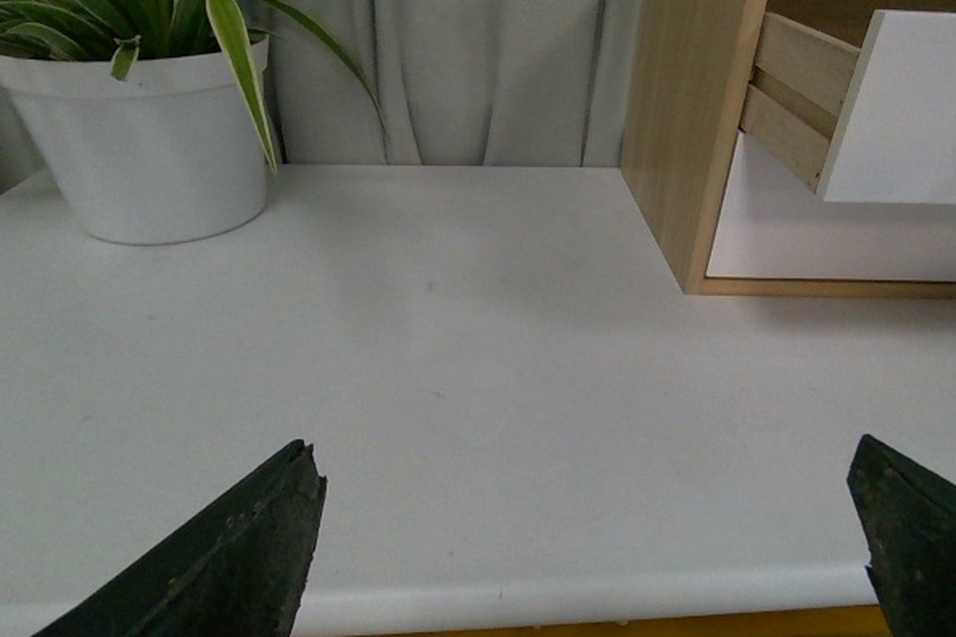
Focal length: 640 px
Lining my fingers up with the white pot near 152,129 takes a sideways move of 252 millimetres to the left.
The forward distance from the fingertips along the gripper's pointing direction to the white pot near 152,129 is 361 millimetres.
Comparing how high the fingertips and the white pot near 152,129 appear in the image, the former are lower.
